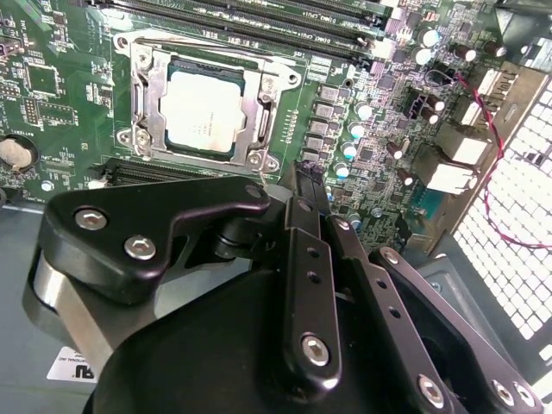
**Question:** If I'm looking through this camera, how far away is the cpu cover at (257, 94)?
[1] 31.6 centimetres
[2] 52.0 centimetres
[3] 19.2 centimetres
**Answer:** 3

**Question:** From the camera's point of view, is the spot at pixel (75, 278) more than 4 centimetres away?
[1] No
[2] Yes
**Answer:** 2

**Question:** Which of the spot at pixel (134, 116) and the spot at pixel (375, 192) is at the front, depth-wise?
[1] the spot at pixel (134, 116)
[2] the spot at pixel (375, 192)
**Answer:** 1

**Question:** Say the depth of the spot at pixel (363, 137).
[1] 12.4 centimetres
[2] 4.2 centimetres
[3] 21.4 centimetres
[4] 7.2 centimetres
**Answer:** 3

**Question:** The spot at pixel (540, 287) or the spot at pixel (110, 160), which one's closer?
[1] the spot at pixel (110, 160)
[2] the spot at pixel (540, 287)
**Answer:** 2

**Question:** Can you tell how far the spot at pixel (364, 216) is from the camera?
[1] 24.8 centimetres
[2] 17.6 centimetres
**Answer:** 1

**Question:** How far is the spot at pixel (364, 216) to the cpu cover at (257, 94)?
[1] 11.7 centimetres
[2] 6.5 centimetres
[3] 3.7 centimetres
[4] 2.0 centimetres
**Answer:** 1

